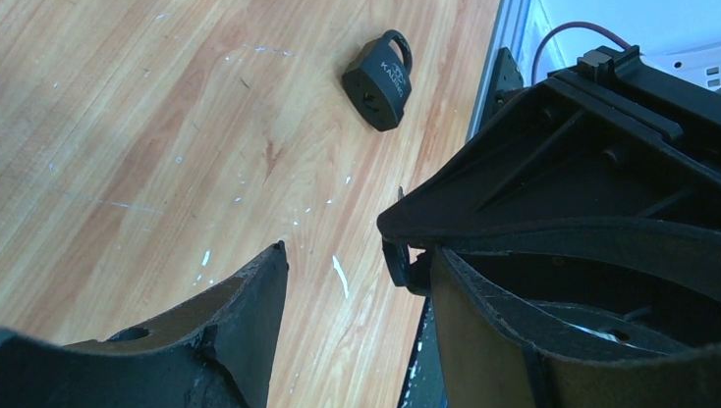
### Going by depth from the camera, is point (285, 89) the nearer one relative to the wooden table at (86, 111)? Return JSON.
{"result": false}

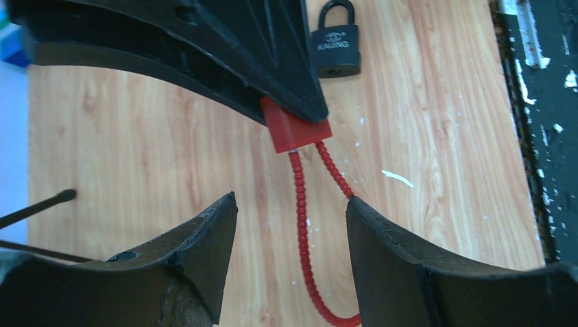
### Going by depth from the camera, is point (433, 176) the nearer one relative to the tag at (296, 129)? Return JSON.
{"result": false}

